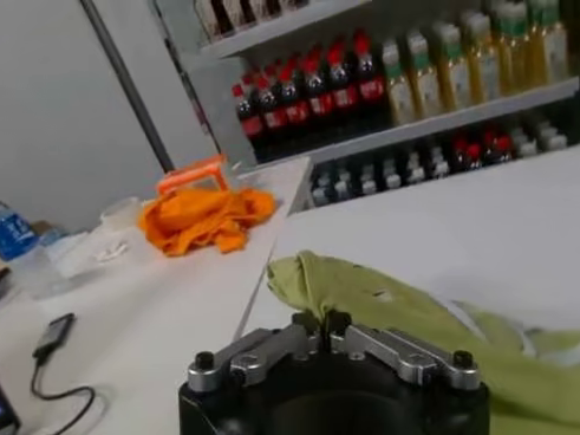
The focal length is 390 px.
Can you tell how far the surface at (306, 153) is from the camera?
1. 37.9 centimeters 2. 65.7 centimeters 3. 197.4 centimeters 4. 113.9 centimeters
4.
Distance of the surface at (104, 402) from the lens?
1. 22.8 centimeters 2. 43.0 centimeters
2.
What distance separates the surface at (409, 37) from the camera?
1. 234.2 centimeters 2. 48.4 centimeters 3. 106.5 centimeters
3.
Say the depth of the surface at (373, 263).
1. 47.4 centimeters 2. 14.5 centimeters 3. 85.6 centimeters 4. 26.3 centimeters
1.
The surface at (233, 338) or the surface at (203, 75): which one is nearer the camera?
1. the surface at (203, 75) 2. the surface at (233, 338)
2.
how far away is the surface at (195, 242) from the camera in this shot
1. 18.9 centimeters 2. 29.0 centimeters 3. 44.7 centimeters 4. 68.7 centimeters
4.
dist the surface at (233, 338) to the surface at (104, 402)?
1. 7.0 centimeters 2. 15.7 centimeters 3. 10.5 centimeters 4. 4.7 centimeters
2.
